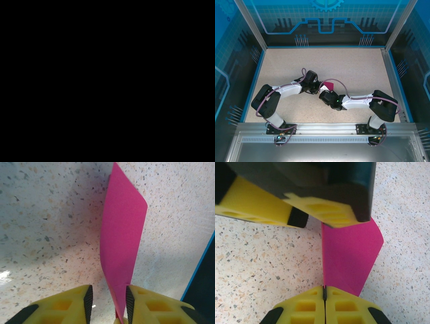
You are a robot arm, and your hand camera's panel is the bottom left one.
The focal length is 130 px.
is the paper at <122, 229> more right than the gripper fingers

yep

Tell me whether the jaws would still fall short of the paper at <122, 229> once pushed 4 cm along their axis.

yep

